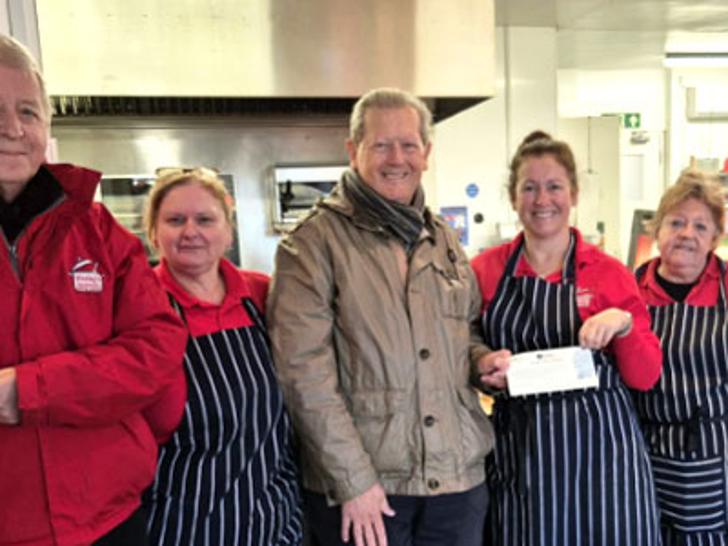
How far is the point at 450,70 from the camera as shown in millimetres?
2576

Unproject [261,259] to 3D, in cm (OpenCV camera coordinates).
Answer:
(-53, -7, 313)

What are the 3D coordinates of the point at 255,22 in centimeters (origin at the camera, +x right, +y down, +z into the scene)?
(-42, -98, 239)

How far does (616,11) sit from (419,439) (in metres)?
4.44

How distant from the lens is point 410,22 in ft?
8.26

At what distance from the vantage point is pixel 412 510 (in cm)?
144

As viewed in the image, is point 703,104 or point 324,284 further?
point 703,104

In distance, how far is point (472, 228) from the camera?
5.01 meters

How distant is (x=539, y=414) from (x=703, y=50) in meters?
6.34

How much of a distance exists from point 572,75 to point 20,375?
759 cm

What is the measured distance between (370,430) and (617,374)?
0.68 meters

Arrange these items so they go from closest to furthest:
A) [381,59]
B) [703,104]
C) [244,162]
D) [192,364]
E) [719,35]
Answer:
1. [192,364]
2. [381,59]
3. [244,162]
4. [719,35]
5. [703,104]

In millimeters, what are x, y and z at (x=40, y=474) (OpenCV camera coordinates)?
(-532, 331, 988)

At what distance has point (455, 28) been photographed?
255cm

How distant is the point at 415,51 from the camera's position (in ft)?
8.32

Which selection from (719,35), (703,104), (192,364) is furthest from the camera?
(703,104)

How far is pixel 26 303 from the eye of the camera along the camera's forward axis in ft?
3.23

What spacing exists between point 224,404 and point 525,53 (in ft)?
14.8

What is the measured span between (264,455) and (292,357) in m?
0.22

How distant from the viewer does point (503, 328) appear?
1622mm

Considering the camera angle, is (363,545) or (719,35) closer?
(363,545)

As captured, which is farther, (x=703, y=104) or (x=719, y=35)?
(x=703, y=104)

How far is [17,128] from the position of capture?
0.98 m
